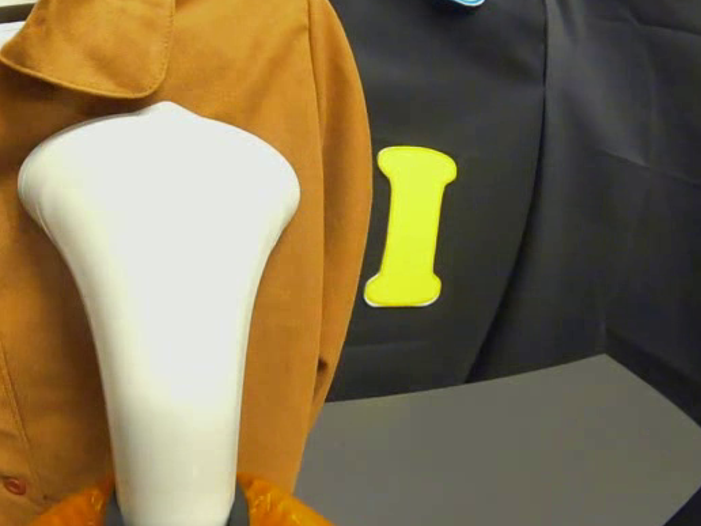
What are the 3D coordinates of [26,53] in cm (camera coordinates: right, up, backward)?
(-11.2, 9.7, -11.9)

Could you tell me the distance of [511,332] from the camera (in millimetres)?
1008

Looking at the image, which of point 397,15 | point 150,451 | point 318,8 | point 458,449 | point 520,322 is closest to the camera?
point 150,451

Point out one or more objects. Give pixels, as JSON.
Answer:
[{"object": "white garment steamer", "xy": [165, 265]}]

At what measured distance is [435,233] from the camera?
2.739 ft

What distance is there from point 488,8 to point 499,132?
1.008 feet

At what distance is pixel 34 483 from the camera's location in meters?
0.166

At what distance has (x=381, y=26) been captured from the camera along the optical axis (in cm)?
66.5

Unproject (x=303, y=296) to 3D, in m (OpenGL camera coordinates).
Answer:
(-0.021, -0.018, -0.205)

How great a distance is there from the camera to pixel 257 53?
18.2cm

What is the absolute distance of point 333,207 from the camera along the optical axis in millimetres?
222

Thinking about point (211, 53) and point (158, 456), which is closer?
point (158, 456)

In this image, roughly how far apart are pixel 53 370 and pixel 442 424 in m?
0.329

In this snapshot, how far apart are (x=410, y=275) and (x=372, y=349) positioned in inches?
6.99

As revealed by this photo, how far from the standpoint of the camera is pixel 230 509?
103mm

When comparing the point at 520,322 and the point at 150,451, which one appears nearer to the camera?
the point at 150,451

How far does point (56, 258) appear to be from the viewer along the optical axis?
0.156m

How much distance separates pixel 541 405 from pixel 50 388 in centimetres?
44.9
